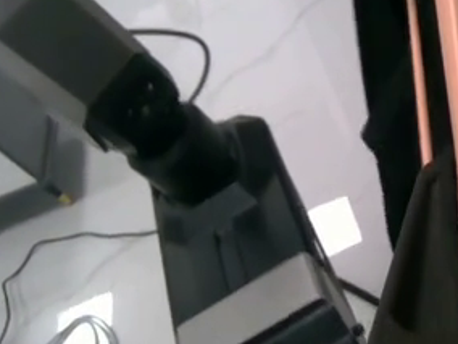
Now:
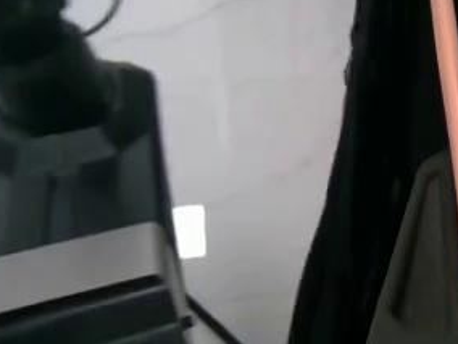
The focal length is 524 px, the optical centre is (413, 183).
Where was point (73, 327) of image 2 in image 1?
out of view
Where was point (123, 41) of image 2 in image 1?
[231, 80]
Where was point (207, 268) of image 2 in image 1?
[365, 255]
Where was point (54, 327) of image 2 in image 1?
out of view
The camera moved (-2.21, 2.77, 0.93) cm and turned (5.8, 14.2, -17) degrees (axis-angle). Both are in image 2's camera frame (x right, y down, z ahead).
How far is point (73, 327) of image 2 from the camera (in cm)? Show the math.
In image 1: out of view, so can't triangulate
Depth ≈ 37.2 cm
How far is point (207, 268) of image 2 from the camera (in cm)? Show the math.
In image 1: (365, 255)
Lens distortion: small
Corrected for the turn = (365, 255) rotated by (-5.8, -14.2, 17) degrees = (198, 277)
Shift in x = 198 - 207 = -9 px, too small to triangulate
Depth ≈ 121.2 cm
